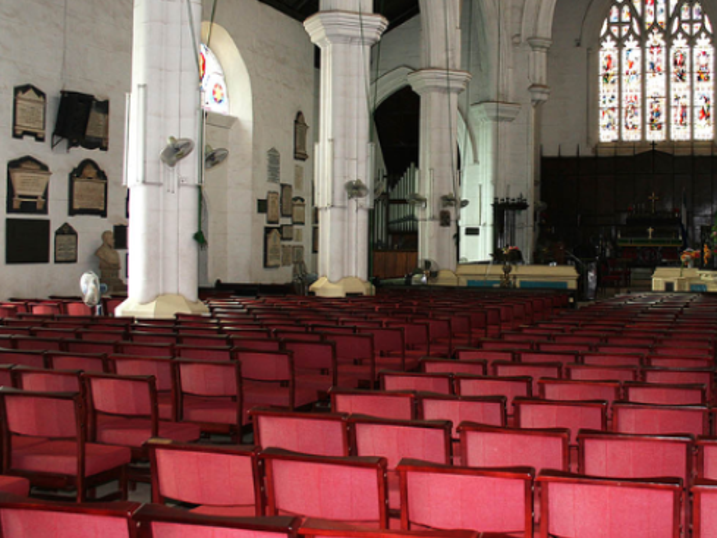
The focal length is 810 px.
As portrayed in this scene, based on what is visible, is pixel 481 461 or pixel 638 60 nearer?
pixel 481 461

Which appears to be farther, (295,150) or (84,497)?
(295,150)

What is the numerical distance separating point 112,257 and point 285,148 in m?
7.58

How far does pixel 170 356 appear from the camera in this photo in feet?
18.3

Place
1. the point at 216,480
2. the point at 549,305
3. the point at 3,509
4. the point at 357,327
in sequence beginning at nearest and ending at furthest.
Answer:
1. the point at 3,509
2. the point at 216,480
3. the point at 357,327
4. the point at 549,305

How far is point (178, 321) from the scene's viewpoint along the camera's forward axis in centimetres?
839

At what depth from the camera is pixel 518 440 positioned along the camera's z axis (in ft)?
10.5

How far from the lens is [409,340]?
8035 mm

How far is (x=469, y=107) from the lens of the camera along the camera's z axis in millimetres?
25633

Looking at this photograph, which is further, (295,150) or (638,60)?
(638,60)

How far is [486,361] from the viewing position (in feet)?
17.8

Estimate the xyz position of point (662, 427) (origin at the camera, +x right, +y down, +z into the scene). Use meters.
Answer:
(1.41, 0.74, 3.69)

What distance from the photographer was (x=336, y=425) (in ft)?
11.6

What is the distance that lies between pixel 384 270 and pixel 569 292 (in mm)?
8425

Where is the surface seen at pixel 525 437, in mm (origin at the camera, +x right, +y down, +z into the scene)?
(659, 664, 3178)

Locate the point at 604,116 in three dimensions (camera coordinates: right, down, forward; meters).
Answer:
(8.78, -5.45, 28.15)

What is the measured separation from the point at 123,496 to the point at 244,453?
59.6 inches

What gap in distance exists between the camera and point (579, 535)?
8.32ft

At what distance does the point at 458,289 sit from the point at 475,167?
10817mm

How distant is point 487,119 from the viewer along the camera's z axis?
24491mm

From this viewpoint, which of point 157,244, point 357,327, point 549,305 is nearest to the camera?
point 357,327

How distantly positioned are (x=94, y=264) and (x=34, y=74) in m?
3.40

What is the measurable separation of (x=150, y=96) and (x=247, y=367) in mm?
5118
